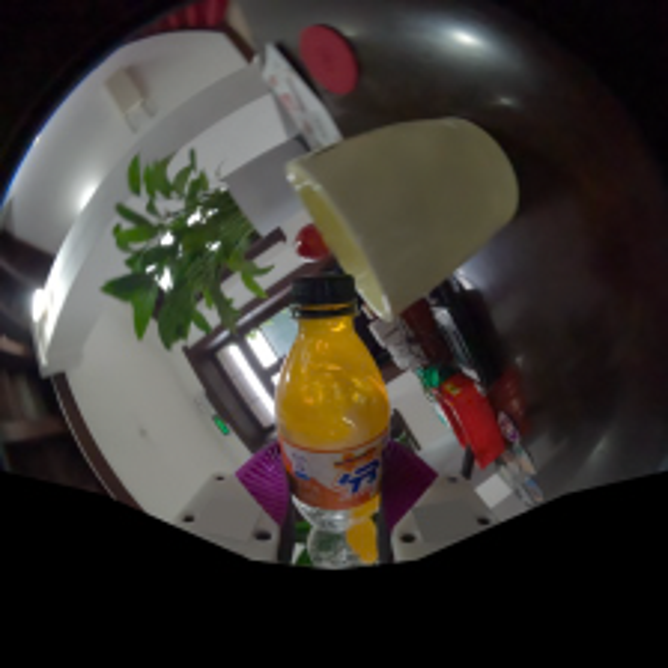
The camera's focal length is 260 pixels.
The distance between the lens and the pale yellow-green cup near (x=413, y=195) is 0.083 metres.
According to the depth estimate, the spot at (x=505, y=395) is 0.251 metres from the camera.
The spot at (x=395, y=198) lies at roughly 0.083 metres from the camera.
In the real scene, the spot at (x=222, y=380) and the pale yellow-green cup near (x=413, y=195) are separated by 4.139 metres, point to point.
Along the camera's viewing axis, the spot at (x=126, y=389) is 2.268 metres out.
